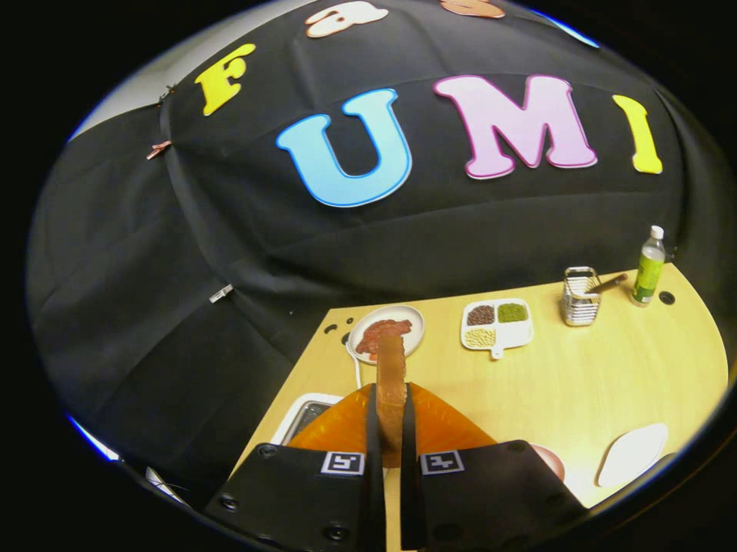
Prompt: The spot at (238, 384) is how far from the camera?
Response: 75.8 centimeters

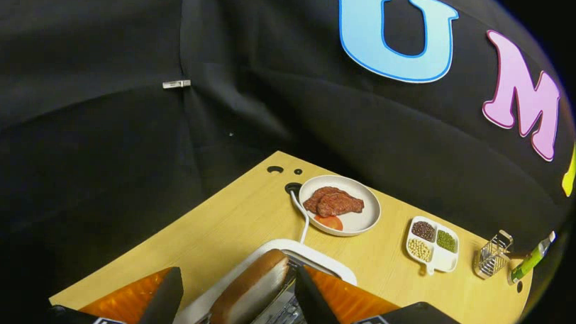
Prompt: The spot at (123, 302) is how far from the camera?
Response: 6.9 centimeters

